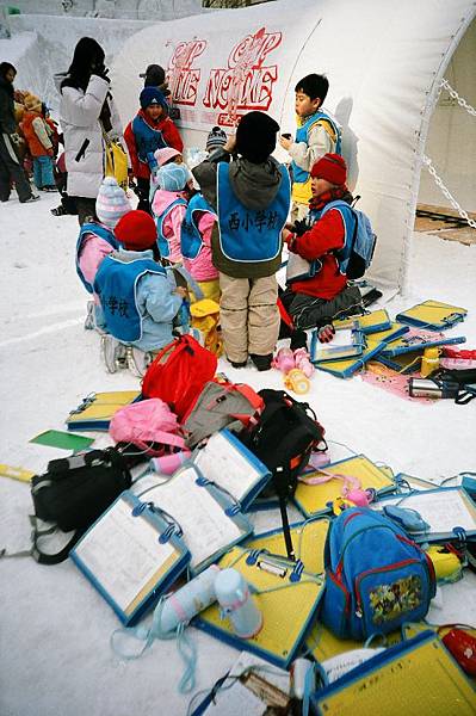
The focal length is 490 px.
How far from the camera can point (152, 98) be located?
234 inches

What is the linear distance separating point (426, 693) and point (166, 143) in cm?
635

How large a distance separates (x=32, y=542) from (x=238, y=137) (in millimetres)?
2625

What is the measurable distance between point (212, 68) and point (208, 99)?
0.42 metres

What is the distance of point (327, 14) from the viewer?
17.8ft

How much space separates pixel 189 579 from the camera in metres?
1.97

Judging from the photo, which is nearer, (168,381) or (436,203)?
(168,381)

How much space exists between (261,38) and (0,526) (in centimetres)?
625

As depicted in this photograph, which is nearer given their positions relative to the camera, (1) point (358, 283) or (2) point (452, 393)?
(2) point (452, 393)

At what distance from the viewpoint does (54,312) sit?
15.3 feet

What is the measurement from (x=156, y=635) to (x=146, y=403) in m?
1.27

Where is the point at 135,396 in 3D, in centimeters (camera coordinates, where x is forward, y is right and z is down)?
(318, -67, 25)

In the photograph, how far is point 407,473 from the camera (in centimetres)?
261

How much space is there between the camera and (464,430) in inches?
115

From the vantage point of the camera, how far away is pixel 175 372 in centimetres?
295

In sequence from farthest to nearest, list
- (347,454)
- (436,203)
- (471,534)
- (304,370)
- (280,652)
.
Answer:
(436,203)
(304,370)
(347,454)
(471,534)
(280,652)

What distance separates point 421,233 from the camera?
6.62 m

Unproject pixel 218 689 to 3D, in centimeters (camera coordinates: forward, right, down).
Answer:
(158, -6, 107)

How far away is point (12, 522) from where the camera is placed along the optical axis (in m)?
2.35

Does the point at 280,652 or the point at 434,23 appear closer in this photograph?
the point at 280,652

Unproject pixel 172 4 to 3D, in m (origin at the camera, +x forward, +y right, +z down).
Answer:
(22.38, -3.00, -16.19)

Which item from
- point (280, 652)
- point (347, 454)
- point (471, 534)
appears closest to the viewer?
point (280, 652)

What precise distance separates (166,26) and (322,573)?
9.70 metres
